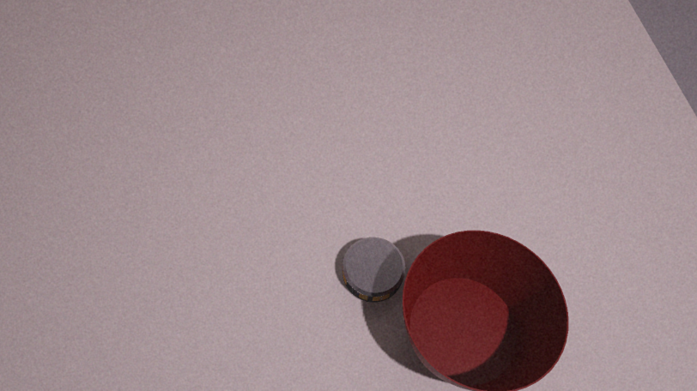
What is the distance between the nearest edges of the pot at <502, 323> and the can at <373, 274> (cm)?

2.1

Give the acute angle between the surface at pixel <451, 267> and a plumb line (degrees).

12

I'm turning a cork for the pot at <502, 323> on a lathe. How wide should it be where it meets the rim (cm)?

18.3

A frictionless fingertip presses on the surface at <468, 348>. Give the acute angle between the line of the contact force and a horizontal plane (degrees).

90

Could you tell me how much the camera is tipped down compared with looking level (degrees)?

62

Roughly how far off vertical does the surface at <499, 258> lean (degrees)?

11

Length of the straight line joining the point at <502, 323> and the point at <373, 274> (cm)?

18.3

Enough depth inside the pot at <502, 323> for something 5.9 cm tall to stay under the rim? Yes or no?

Yes.

